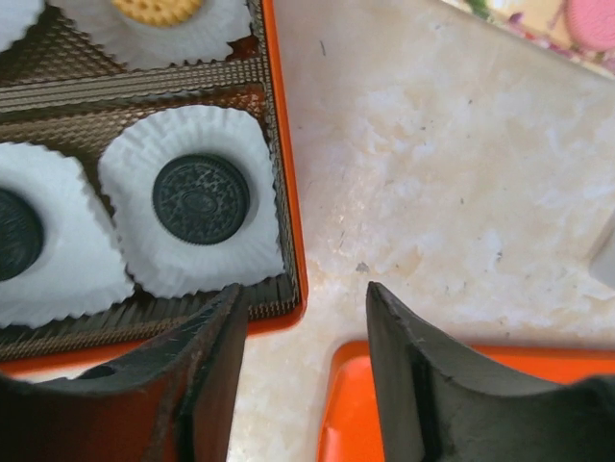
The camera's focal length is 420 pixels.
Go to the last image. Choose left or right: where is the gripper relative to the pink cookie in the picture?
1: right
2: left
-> 2: left
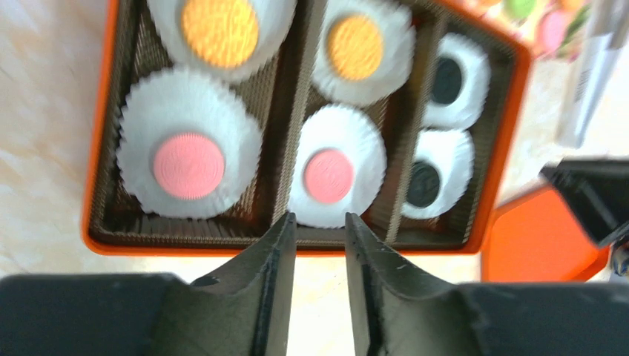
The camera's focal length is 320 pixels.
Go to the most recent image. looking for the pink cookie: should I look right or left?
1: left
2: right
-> 1: left
